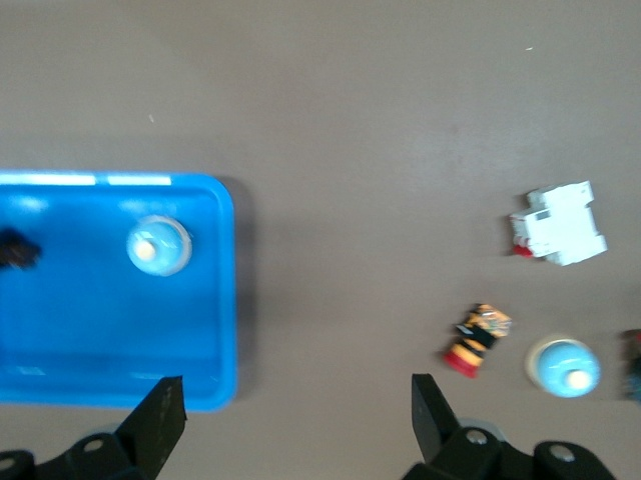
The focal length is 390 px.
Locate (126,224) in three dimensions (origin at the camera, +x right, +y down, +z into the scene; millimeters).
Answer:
(-223, -19, 438)

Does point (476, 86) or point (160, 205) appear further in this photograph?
point (160, 205)

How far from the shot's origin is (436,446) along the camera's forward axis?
0.377 ft

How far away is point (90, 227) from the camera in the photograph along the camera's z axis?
17.33 inches

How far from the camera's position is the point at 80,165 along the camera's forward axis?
434 mm

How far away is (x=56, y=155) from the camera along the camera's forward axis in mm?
434

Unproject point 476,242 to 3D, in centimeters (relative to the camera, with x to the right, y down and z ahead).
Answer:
(16.7, 0.1, 42.0)

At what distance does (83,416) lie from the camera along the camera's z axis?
47.6cm

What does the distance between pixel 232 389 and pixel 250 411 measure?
5.4 cm

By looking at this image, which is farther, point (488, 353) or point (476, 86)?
point (488, 353)

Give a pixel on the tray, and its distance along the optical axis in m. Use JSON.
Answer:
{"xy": [225, 301], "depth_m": 0.413}

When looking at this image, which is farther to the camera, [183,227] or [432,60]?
[183,227]

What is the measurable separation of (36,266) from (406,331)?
436mm

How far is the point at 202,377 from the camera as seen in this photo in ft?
1.484

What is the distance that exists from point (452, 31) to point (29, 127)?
0.472 meters

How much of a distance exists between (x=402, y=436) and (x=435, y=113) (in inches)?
14.54

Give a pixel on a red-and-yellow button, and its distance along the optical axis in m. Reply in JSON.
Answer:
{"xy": [480, 339], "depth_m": 0.406}

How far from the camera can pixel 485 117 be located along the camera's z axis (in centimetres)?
40.3

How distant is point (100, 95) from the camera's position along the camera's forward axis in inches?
16.64
